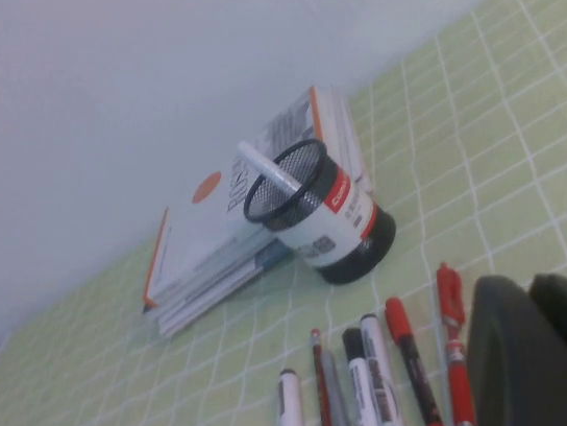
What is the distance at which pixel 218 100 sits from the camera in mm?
831

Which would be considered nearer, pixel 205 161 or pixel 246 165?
pixel 246 165

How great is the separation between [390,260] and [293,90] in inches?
14.52

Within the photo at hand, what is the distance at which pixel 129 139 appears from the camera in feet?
2.881

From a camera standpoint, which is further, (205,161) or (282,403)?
(205,161)

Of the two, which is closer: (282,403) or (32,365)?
(282,403)

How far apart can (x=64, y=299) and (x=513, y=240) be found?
87.1cm

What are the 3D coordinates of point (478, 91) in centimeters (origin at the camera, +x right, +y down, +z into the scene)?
(18.2, -11.3, 59.0)

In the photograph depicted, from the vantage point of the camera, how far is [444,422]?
371 mm

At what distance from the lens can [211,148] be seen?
879mm

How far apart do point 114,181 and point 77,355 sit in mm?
252

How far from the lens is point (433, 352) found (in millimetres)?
414

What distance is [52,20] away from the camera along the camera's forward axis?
0.773 m

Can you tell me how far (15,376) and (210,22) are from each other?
25.29 inches

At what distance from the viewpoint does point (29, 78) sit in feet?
2.709

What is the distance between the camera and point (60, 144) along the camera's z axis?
88.9 cm

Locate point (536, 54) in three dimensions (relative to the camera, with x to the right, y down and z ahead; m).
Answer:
(0.223, -0.140, 0.562)
